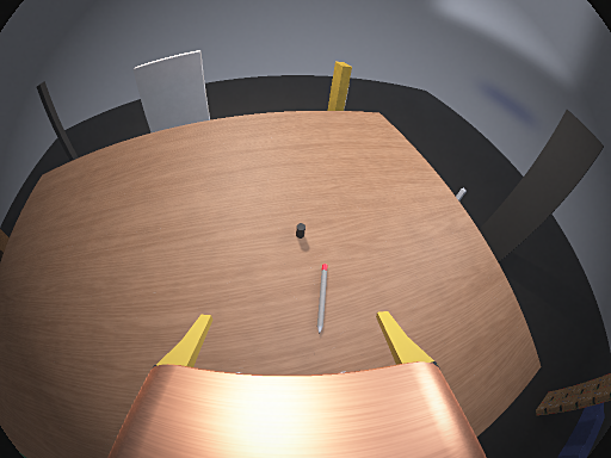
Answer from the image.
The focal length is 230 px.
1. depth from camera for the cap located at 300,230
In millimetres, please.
465 millimetres
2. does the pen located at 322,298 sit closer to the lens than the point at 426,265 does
Yep
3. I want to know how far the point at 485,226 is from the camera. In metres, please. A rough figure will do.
1.55 metres
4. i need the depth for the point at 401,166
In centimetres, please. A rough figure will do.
69 centimetres
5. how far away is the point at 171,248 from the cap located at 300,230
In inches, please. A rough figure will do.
11 inches
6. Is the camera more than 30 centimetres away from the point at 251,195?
Yep
